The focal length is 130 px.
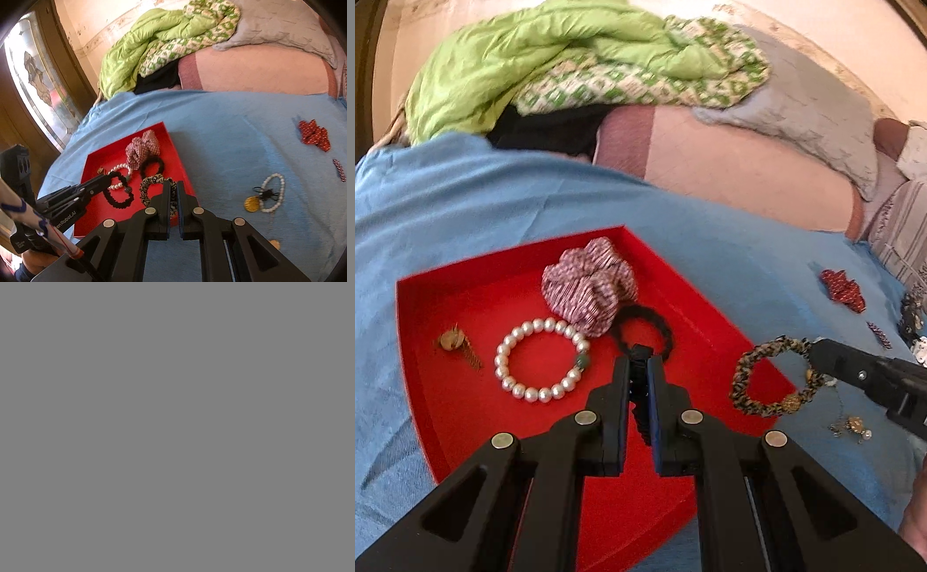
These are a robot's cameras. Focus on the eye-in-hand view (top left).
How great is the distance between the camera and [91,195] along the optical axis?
142mm

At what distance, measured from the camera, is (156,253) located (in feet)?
0.497

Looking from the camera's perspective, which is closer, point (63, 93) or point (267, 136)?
point (267, 136)

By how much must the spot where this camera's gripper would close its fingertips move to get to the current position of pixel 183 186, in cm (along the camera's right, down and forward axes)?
(0.9, -0.5, -2.0)

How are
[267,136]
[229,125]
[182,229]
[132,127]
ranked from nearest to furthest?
[182,229] < [267,136] < [229,125] < [132,127]

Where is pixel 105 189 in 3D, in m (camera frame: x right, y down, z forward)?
(-0.094, 0.057, 0.170)

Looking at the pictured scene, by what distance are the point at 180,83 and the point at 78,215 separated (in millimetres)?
630

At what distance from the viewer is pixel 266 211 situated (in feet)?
0.469

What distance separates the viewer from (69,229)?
20.2cm

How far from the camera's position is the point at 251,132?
0.258m

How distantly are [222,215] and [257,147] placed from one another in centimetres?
15.0

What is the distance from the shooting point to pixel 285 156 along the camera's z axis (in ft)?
0.606

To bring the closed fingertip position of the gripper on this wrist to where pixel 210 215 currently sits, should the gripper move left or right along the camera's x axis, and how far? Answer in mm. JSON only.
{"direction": "right", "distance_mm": 24}

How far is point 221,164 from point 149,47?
63.7 centimetres

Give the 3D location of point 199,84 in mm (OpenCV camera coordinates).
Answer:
(113, -268, 489)

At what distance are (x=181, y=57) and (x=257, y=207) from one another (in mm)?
589

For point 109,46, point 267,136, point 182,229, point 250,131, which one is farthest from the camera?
point 109,46

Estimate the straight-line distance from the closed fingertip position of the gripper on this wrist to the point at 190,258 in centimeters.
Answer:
11.4

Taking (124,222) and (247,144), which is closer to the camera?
(124,222)

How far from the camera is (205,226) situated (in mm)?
64

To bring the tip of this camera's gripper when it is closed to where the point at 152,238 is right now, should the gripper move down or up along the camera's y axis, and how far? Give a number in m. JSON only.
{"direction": "down", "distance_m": 0.017}

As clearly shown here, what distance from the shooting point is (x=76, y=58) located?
715mm

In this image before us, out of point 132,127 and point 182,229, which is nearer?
point 182,229

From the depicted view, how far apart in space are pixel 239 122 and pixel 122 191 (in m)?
0.313

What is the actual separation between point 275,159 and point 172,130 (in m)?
0.257

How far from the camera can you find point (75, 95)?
32.80 inches

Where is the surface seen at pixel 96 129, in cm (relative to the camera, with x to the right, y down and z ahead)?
(-30.3, -8.3, 47.7)
